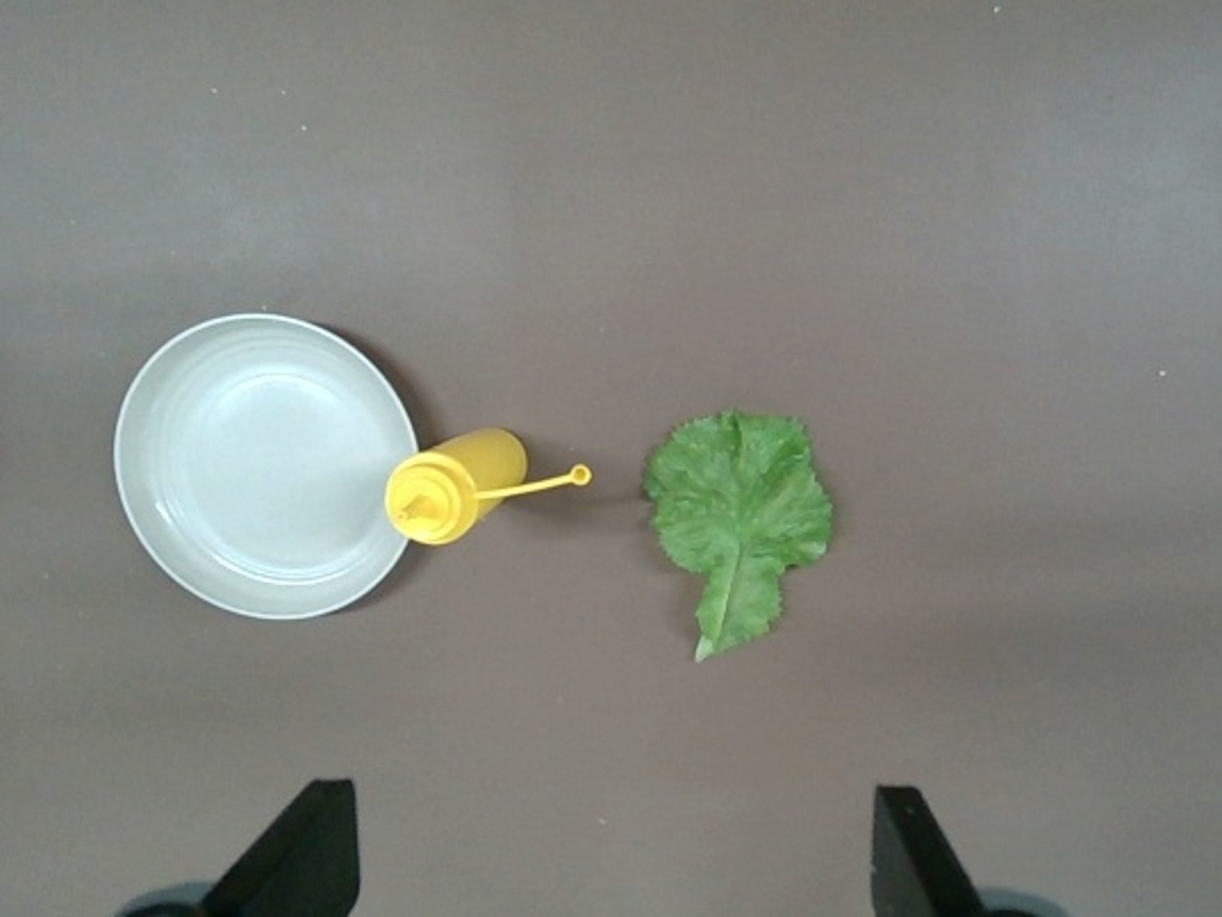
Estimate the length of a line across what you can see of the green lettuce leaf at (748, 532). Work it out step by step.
Actual size: about 14.1 cm
Edges: (711, 416), (776, 618)
Size in the image = sqrt((776 - 711)^2 + (618 - 416)^2) = 212 px
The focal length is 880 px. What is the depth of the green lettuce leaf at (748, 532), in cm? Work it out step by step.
Depth = focal length * actual size / size in the image = 880 * 14.1 / 212 = 58.5 cm
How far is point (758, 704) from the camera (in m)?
0.61
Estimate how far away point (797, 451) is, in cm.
57.1
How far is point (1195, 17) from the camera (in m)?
0.53
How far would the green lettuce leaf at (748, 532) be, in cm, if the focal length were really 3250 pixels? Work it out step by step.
Depth = focal length * actual size / size in the image = 3250 * 14.1 / 212 = 216.2 cm
